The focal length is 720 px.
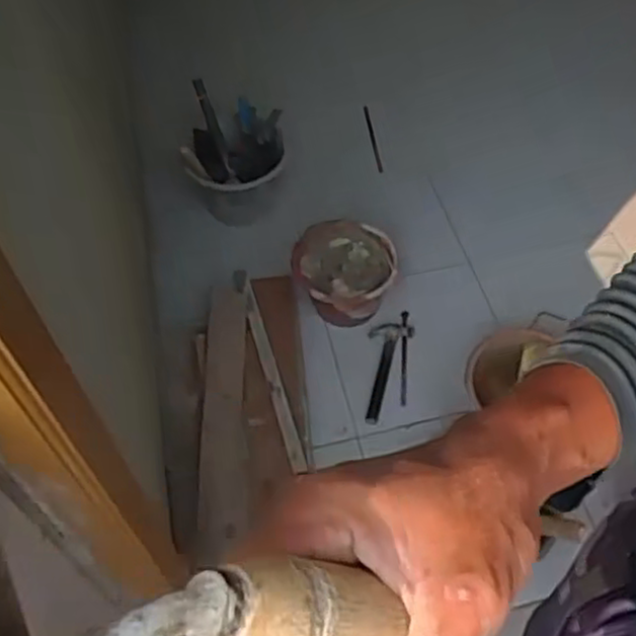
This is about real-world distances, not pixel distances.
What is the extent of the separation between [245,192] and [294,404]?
1.992 ft

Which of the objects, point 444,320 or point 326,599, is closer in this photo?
point 326,599

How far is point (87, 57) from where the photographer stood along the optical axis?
1518 millimetres

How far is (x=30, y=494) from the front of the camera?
1.972 ft

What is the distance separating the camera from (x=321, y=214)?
1981 millimetres

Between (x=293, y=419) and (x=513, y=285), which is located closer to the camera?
(x=293, y=419)

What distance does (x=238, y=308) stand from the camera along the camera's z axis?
1.758m

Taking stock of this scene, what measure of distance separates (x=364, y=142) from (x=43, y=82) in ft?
2.639

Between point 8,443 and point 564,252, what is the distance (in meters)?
1.722

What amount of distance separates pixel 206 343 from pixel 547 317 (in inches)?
31.91

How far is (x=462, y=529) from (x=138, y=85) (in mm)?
1624

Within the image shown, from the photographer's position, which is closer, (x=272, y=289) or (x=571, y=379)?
(x=571, y=379)

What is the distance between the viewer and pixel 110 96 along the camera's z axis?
163.6cm

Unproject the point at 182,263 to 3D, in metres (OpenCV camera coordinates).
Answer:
(-0.365, -0.148, 1.947)

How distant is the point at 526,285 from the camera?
1.917 metres

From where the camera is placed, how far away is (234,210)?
1.898 metres

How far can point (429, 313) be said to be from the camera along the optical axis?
1.817 meters

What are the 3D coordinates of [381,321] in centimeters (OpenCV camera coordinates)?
(15.4, 0.8, 173.7)

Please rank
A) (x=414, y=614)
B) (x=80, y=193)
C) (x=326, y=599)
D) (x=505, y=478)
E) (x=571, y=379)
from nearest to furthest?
(x=326, y=599), (x=414, y=614), (x=505, y=478), (x=571, y=379), (x=80, y=193)

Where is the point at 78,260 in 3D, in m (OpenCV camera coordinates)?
(-0.596, -0.144, 1.805)

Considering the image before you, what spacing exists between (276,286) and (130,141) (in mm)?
501

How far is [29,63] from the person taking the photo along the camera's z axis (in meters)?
1.457

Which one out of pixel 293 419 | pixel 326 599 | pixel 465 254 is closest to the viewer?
pixel 326 599
